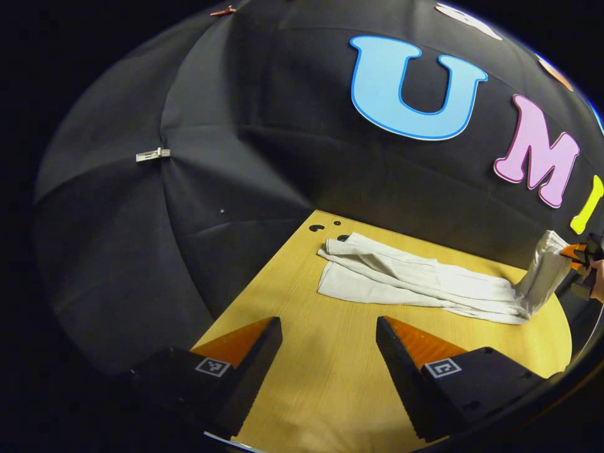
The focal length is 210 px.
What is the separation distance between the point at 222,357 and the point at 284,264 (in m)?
0.359

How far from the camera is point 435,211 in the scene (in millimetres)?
491

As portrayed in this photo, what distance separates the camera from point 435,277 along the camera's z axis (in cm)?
42.5

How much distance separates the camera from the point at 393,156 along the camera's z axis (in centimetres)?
43.5

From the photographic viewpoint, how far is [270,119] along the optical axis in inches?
18.86

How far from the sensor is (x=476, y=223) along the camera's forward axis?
44.3 centimetres

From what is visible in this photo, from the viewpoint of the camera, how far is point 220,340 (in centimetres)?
10.5

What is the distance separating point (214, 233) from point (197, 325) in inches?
16.41

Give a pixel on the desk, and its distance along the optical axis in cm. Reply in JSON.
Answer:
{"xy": [331, 377], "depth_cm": 21.1}

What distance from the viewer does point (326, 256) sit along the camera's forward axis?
47.4 cm

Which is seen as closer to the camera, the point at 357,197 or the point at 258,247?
the point at 357,197

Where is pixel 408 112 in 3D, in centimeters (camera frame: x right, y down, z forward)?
(22.7, -29.7, 34.1)

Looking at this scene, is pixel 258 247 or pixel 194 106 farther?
pixel 258 247

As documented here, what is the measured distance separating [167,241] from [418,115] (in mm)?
763

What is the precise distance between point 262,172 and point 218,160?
14.4cm

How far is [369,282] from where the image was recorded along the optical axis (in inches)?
15.98

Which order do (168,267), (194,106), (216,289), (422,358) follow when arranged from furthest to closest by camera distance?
(216,289), (168,267), (194,106), (422,358)

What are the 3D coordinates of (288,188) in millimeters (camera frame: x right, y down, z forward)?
(-45, -137, 630)
